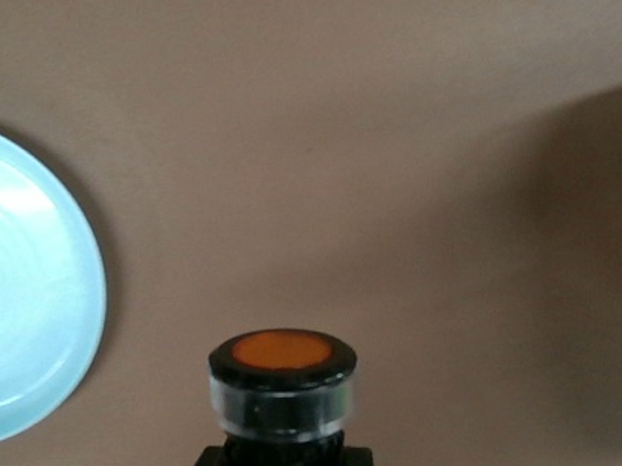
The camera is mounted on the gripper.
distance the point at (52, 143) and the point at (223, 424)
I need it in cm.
25.9

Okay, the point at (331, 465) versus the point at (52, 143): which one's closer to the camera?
point at (331, 465)

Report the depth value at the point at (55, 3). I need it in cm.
32.3

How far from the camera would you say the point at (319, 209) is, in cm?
35.5

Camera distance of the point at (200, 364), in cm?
35.8

